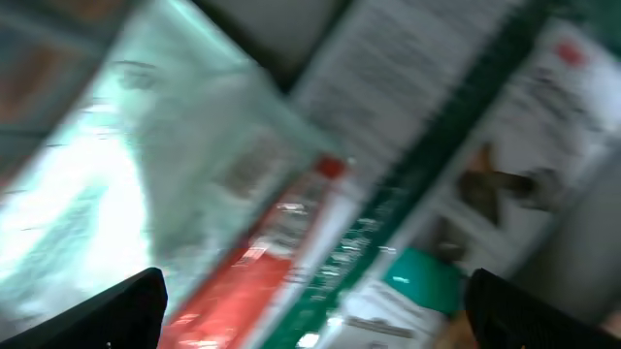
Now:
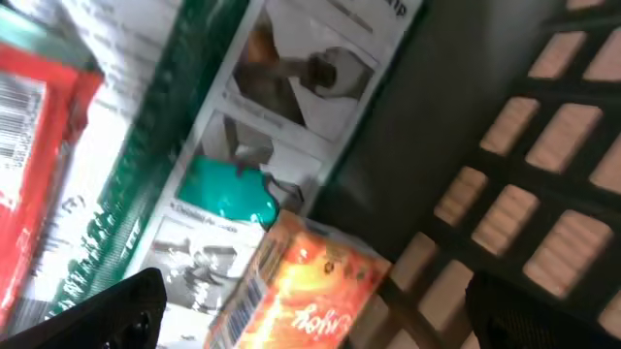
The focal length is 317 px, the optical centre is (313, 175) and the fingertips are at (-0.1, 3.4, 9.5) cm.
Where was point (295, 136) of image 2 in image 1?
[490, 239]
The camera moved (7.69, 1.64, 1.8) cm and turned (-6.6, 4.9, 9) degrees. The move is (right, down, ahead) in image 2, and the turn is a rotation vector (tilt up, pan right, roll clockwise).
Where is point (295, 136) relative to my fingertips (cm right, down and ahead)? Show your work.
Match in image 1: (490, 239)
Lens distortion: small
Corrected for the turn = (490, 239) rotated by (6.6, -4.9, -9) degrees = (459, 175)
Parallax in x = 459 - 295 = 164 px
Pixels from centre = 459 - 313 = 146 px
Depth = (focal length * move right - pixels from centre * move ahead) / parallax = (317 * 7.69 - 146 * 1.8) / 164 = (2437.73 - 262.8) / 164 = 2174.93 / 164 = 13.3 cm
Right of the camera = (x - centre x) * depth / focal length = (295 - 313) * 13.3 / 317 = -0.8 cm
Down from the camera = (y - centre y) * depth / focal length = (136 - 175) * 13.3 / 317 = -1.6 cm
From the fingertips = (right, down, depth) - fingertips = (-0.8, -1.6, 13.3) - (-0.1, 3.4, 9.5) = (-0.7, -5.0, 3.8) cm
Would closing now pinch that exact spot? no
